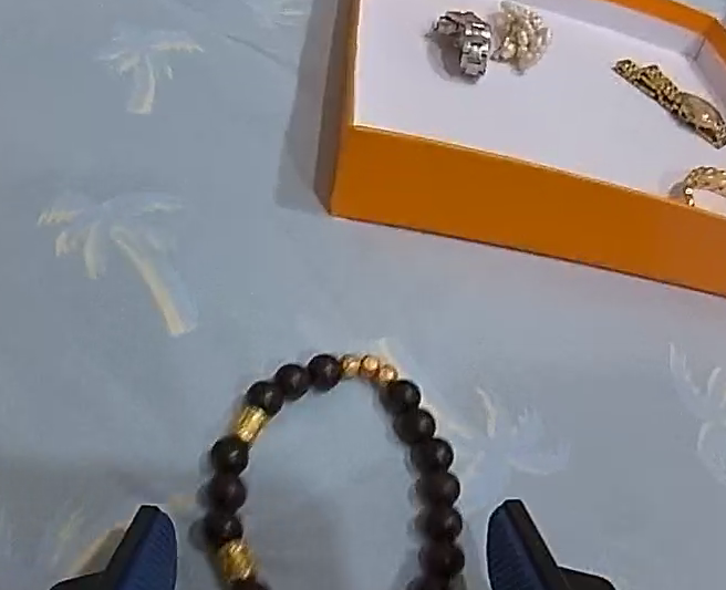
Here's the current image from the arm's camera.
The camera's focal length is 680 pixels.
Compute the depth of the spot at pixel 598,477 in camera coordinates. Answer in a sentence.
The spot at pixel 598,477 appears at a camera distance of 0.151 m.
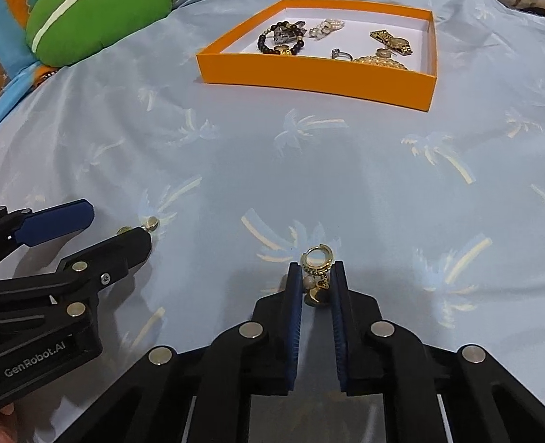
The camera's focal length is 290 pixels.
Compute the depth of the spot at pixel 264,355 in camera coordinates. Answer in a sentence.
The spot at pixel 264,355 appears at a camera distance of 0.076 m.
